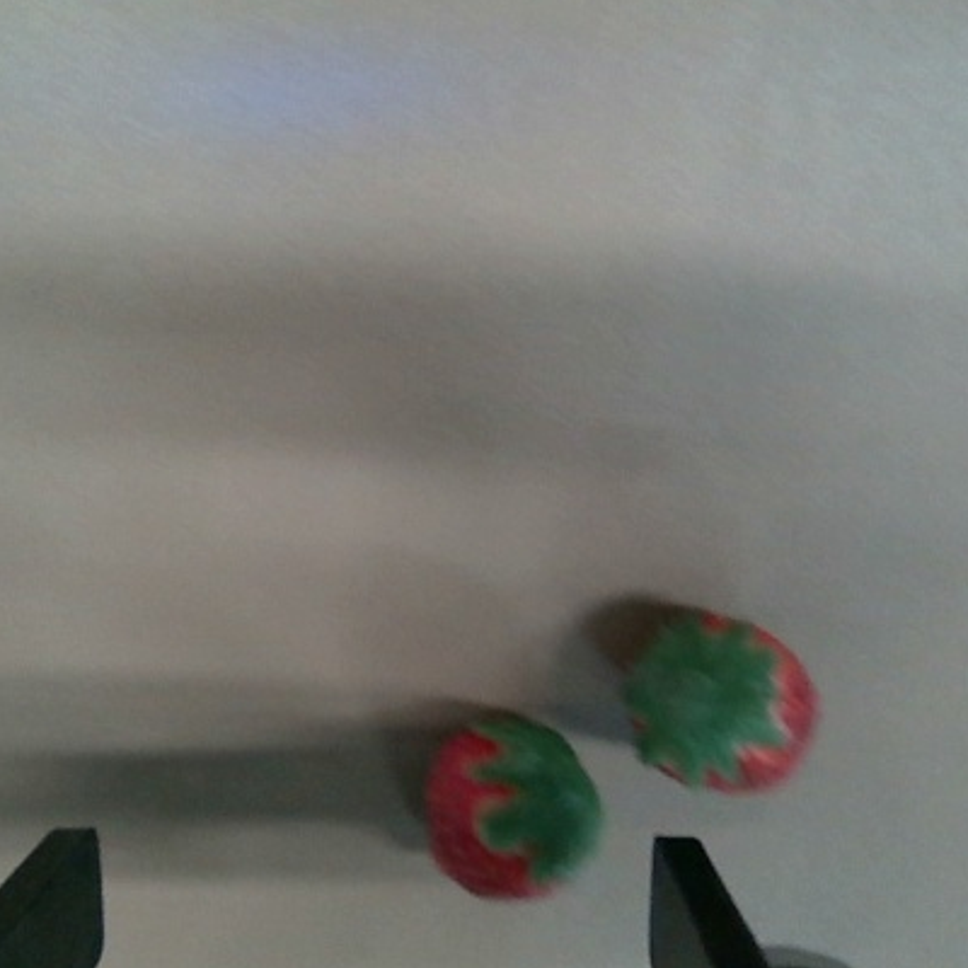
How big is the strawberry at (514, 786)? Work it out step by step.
Physical size: about 3.0 cm
Edge pixels: (514, 715), (514, 896)
Size in pixels = 896 - 715 = 181 px
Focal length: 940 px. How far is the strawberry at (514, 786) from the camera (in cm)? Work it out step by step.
Depth = focal length * physical size / size in pixels = 940 * 3.0 / 181 = 15.6 cm
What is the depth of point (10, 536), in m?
0.151
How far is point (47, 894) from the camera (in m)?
0.129
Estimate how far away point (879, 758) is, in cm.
19.5
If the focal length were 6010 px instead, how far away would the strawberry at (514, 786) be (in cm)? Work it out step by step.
Depth = focal length * physical size / size in pixels = 6010 * 3.0 / 181 = 99.6 cm
